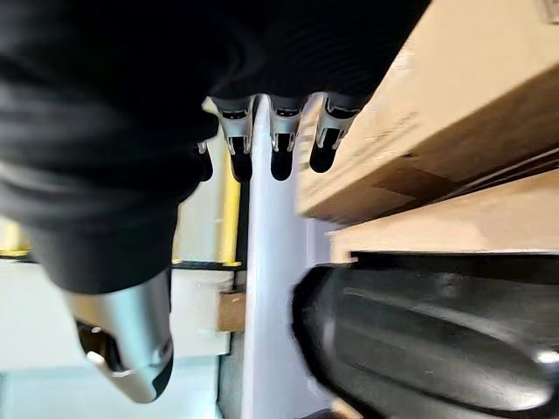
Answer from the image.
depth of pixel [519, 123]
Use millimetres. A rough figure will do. Around 164 millimetres.
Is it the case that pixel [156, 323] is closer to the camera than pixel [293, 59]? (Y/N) N.
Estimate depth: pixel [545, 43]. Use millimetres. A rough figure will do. Around 128 millimetres.
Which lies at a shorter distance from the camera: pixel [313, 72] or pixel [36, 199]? Pixel [36, 199].
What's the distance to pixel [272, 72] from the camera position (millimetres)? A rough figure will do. Around 71 millimetres.
